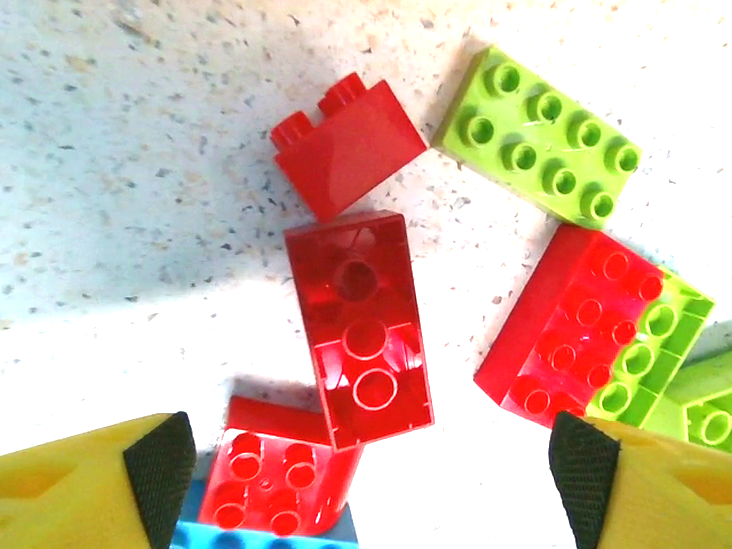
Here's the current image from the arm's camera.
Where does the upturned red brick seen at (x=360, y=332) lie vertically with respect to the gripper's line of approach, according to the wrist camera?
I'd say 0.002 m up.
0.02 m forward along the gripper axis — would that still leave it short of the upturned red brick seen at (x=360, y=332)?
Yes.
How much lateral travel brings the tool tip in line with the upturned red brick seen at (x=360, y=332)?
My estimate is 0.003 m left.
